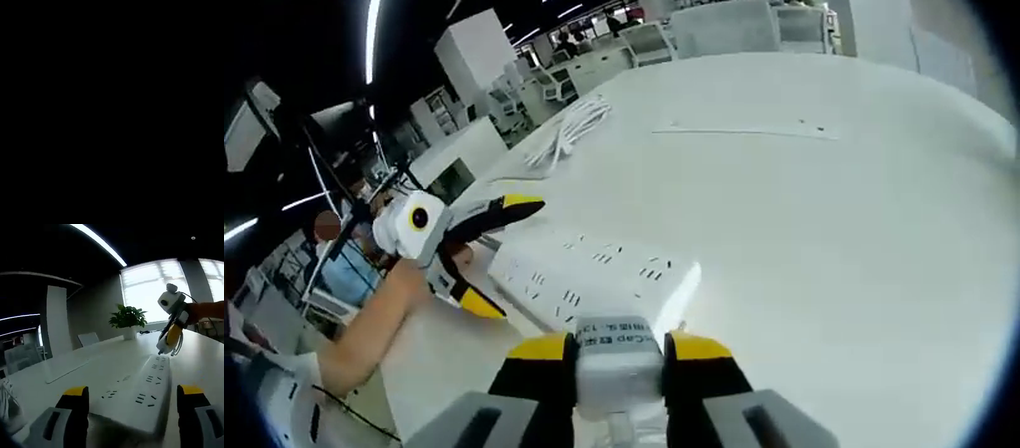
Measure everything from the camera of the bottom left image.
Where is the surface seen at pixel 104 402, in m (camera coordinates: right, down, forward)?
(-0.012, 0.076, 0.096)

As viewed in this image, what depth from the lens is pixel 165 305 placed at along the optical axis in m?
0.256

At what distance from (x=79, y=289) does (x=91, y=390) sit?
12.020 feet

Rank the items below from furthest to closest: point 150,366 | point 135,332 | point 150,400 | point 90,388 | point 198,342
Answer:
point 135,332 > point 198,342 > point 90,388 > point 150,366 > point 150,400

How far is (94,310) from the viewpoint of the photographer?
120.81 inches

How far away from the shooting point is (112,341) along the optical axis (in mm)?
1037

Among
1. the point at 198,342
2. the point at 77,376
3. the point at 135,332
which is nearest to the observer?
the point at 77,376

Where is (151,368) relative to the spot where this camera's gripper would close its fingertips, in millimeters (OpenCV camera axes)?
(50, 2, 40)

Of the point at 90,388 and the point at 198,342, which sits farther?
the point at 198,342

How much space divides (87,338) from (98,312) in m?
1.676

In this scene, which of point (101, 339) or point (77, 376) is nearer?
point (77, 376)

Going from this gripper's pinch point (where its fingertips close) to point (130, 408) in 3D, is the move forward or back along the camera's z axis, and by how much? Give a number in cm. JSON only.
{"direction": "back", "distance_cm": 4.1}

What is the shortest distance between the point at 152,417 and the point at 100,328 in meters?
2.999

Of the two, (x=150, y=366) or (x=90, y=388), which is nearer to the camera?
(x=150, y=366)

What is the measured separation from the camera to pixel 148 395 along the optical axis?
0.310ft

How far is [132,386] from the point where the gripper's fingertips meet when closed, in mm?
14

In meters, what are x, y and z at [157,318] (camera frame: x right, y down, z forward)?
(1.092, -0.445, 2.211)

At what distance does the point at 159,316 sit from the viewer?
217.3 centimetres

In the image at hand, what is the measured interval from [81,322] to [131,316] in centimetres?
282.4

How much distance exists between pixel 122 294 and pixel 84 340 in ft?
5.849

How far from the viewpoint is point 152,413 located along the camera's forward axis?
2.63 inches

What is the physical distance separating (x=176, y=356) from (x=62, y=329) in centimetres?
289.7

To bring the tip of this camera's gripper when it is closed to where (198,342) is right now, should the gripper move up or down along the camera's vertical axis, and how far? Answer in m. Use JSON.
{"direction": "up", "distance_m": 0.033}

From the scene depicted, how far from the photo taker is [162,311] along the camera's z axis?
6.934ft

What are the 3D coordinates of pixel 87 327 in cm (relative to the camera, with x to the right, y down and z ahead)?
(-86.3, -28.1, 330.1)

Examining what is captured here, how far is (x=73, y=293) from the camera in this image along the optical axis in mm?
3334

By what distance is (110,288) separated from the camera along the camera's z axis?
8.939 feet
